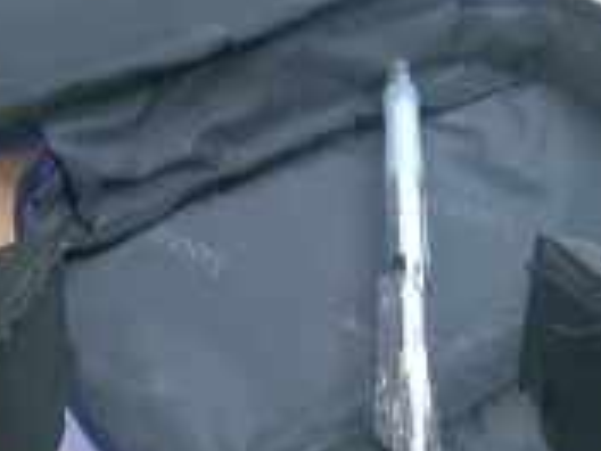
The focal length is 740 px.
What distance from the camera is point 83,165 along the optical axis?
0.220 meters

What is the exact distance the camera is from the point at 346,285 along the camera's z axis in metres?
0.226

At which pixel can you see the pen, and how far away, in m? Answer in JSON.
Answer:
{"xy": [404, 295], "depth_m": 0.206}

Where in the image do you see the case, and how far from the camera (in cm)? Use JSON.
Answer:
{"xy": [227, 295], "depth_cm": 21.9}

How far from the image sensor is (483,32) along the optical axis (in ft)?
0.904

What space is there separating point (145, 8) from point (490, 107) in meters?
0.126

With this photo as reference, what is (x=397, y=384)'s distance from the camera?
0.192 meters

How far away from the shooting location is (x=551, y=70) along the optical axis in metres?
0.281

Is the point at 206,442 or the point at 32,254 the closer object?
the point at 32,254

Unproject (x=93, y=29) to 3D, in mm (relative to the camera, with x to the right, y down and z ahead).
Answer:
(-69, -66, 244)

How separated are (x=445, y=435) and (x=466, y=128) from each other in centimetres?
11.3

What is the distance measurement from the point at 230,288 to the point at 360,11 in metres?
0.106

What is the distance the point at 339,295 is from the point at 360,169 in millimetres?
48

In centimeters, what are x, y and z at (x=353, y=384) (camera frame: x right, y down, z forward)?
(1.4, 4.4, 20.7)

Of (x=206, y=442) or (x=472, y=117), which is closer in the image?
(x=206, y=442)

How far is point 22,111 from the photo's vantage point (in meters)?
0.209

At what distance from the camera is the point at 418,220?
0.223m

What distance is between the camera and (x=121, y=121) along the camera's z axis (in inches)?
8.91

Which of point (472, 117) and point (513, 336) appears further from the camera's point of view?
point (472, 117)
